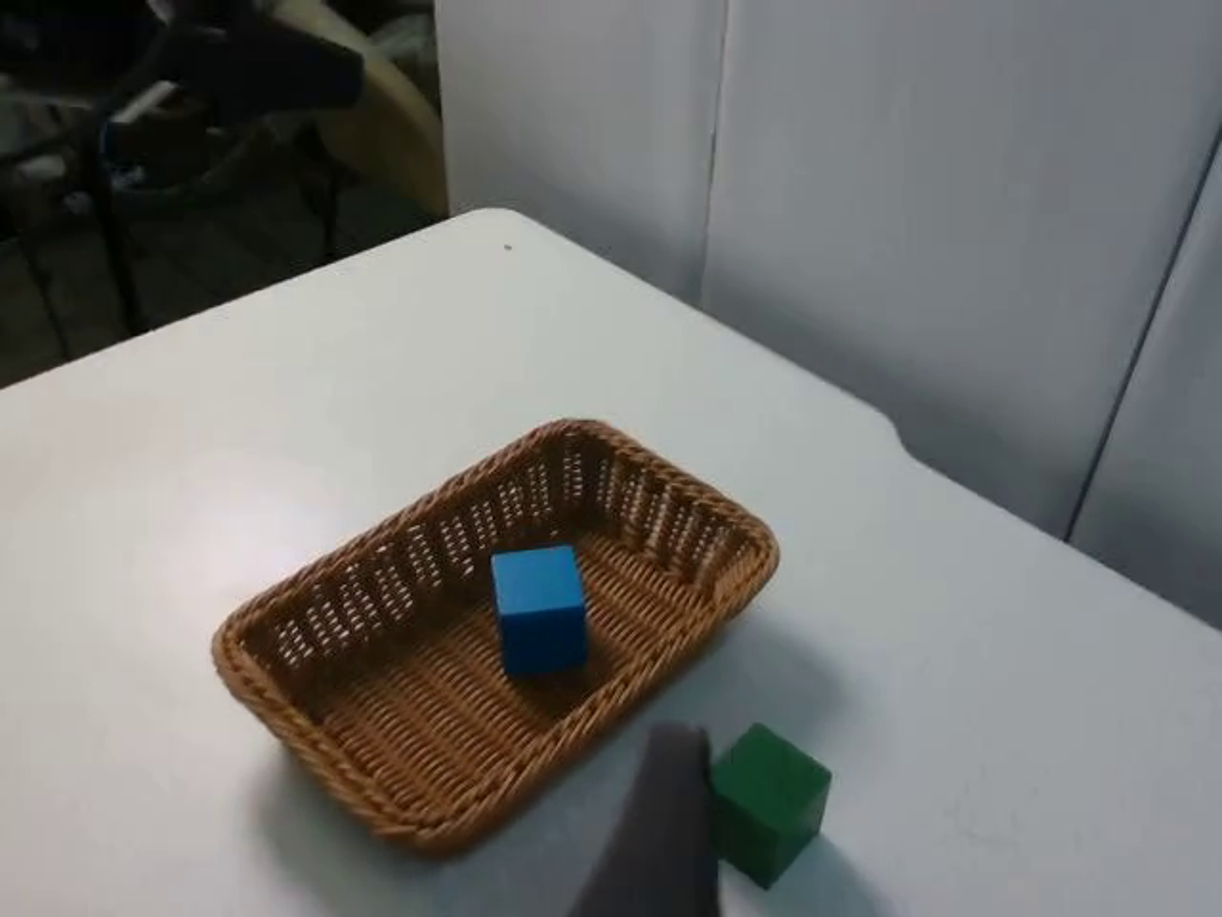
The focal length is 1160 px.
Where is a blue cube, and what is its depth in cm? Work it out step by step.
Location: (541, 600)
Edge pixels: (534, 551), (548, 671)
Size in the image = √((548 − 534)² + (671 − 551)²) = 121 px
Real size ≈ 7.2 cm
Depth = focal length × real size / size in the image = 1160 × 7.2 / 121 = 69.0 cm
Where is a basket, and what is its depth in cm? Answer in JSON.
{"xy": [367, 658], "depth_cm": 70.9}
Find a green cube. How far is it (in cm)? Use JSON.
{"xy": [770, 788], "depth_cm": 59.8}
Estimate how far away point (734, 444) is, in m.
0.91
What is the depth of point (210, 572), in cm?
77.4
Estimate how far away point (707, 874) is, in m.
0.09
